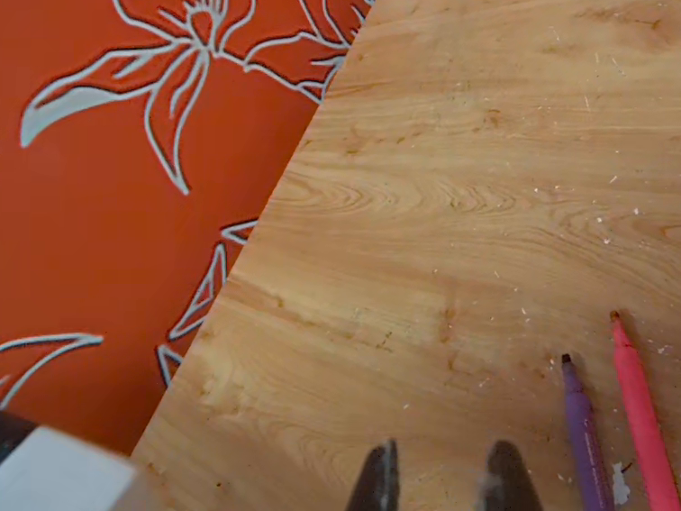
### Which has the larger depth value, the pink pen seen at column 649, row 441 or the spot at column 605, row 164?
The spot at column 605, row 164 is further away.

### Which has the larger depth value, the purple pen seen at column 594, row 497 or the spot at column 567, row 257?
The spot at column 567, row 257 is further away.

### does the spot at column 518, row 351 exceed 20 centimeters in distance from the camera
Yes

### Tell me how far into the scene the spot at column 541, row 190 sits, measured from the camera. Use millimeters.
The camera is 460 millimeters from the spot at column 541, row 190.

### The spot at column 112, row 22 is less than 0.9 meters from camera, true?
Yes

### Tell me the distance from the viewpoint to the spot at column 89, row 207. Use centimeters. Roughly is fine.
68 centimeters, roughly.

